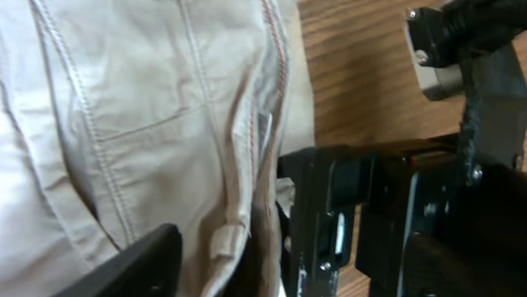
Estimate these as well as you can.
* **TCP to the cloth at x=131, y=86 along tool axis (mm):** 108
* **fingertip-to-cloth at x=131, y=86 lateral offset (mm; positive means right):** -89
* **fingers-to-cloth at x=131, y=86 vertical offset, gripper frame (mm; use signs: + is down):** -6
